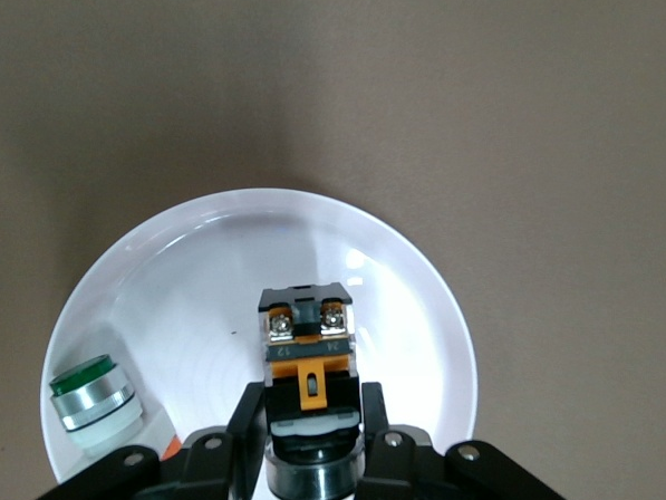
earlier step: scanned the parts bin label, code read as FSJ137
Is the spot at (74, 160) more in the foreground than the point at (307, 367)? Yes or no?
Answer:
No
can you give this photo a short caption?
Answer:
a gripper holds an electrical part over a round white plate.
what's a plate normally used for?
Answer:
serving or holding food
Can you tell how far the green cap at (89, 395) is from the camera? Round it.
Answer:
17 cm
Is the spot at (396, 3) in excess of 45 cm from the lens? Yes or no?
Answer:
No
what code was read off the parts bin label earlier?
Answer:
FSJ137
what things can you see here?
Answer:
there's a white plate, a black gripper, an electrical part with orange and black pieces and screws, and a green-topped part with a silver ring, all over a brownish surface.
